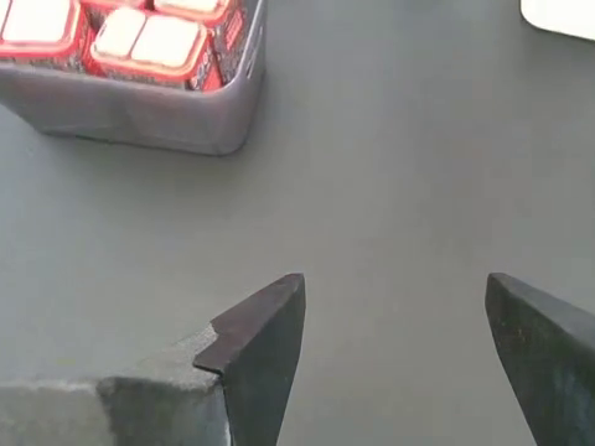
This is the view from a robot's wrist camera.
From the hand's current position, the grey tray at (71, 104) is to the left.
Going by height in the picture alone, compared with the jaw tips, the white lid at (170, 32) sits higher.
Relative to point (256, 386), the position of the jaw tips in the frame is higher.
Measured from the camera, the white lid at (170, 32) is 26.2 centimeters away.
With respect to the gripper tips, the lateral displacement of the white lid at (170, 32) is 13.3 centimeters left.
